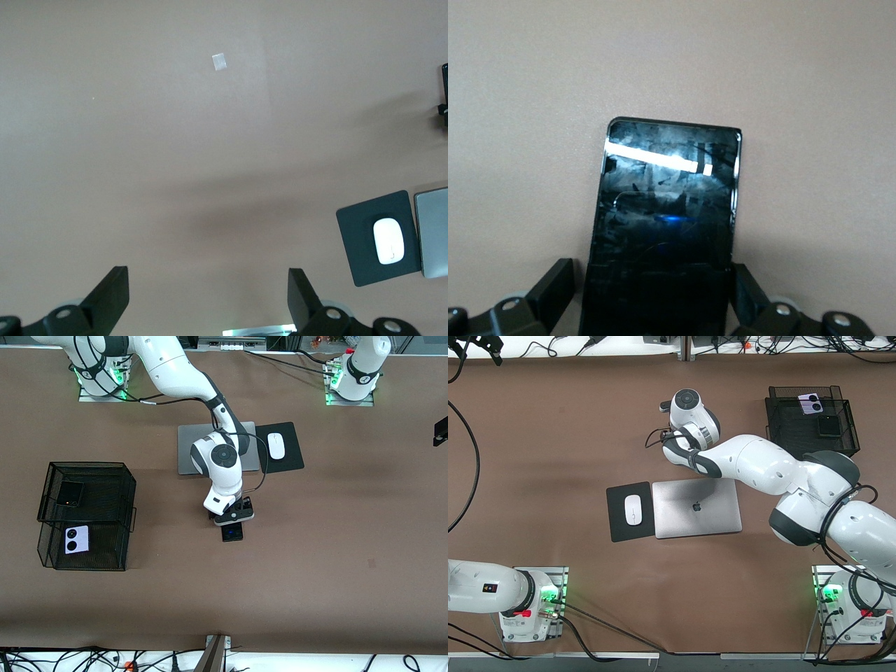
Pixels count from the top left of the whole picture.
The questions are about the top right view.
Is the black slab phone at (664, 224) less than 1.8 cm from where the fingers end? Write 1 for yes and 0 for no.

0

